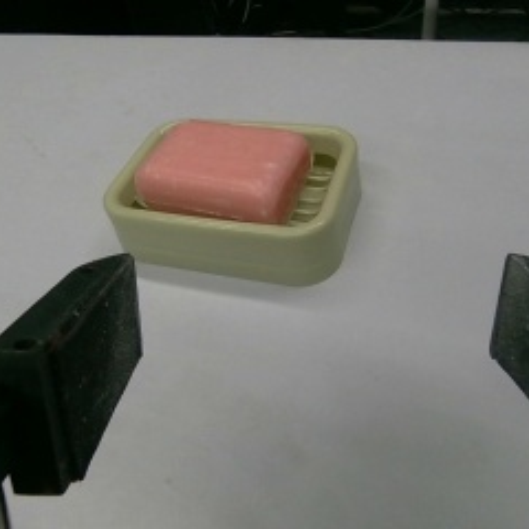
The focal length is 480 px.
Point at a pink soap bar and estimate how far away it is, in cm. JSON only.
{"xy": [223, 170], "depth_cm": 22.4}
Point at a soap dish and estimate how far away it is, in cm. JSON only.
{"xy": [289, 254], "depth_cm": 21.5}
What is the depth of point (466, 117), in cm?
29.8
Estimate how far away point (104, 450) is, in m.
0.191
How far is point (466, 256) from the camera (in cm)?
22.7
